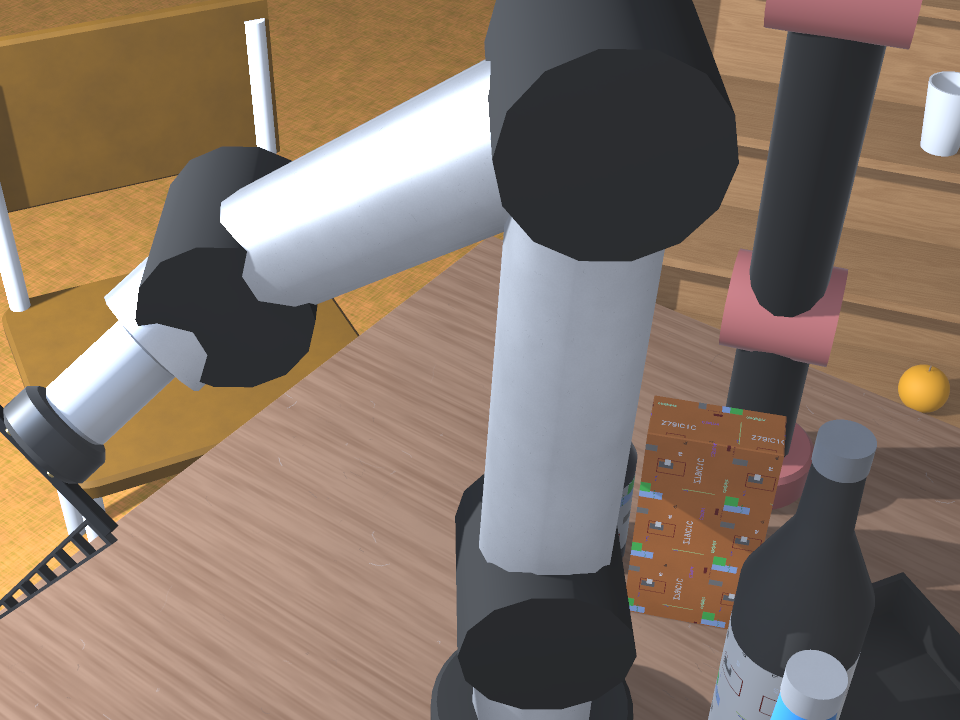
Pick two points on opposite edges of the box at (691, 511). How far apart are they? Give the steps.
Actual span: about 8.8 cm
Edges: (638, 503), (767, 524)
Span in pixels = sqrt((767 - 638)^2 + (524 - 503)^2) = 131 px
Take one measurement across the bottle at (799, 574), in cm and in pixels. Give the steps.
Actual span: about 7.1 cm
Edges: (744, 562), (873, 591)
Span in pixels = sqrt((873 - 744)^2 + (591 - 562)^2) = 132 px
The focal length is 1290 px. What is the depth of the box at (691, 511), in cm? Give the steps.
Distance = focal length * actual span / span in pixels = 1290 * 8.8 / 131 = 86.7 cm
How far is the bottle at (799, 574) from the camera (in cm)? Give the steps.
Distance = focal length * actual span / span in pixels = 1290 * 7.1 / 132 = 69.4 cm
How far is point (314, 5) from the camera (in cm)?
373.8
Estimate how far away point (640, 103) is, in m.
0.518
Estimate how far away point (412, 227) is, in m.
0.633
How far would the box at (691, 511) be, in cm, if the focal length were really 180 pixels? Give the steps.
Distance = focal length * actual span / span in pixels = 180 * 8.8 / 131 = 12.1 cm
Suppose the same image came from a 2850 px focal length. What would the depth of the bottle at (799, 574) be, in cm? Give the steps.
Distance = focal length * actual span / span in pixels = 2850 * 7.1 / 132 = 153.3 cm
